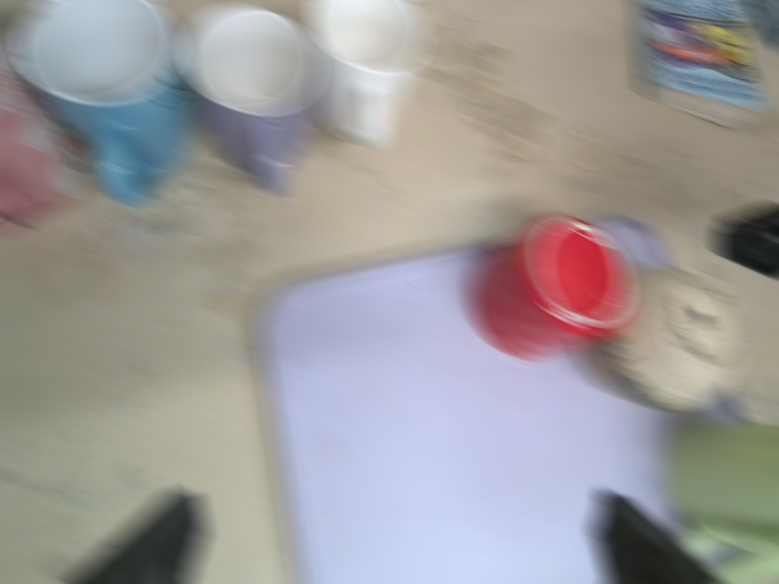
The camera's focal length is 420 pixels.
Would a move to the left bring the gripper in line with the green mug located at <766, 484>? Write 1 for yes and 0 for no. 0
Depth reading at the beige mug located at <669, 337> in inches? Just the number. 11.3
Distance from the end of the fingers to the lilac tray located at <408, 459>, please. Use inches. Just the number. 8.9
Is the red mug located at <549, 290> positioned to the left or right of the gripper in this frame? right
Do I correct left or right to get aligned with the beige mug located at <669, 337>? right
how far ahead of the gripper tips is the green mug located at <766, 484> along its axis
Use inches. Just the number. 4.4
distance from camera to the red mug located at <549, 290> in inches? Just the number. 11.0
